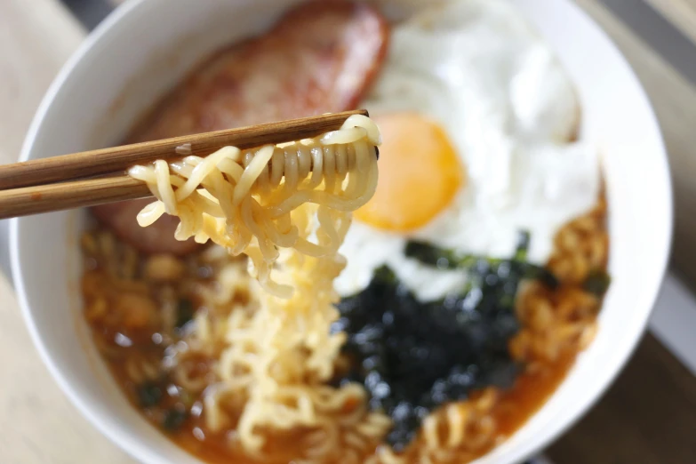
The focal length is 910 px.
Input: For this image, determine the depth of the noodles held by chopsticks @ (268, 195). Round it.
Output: 18 centimetres
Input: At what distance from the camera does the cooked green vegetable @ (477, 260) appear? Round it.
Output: 26 centimetres
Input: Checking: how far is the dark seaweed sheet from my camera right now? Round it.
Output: 26 centimetres
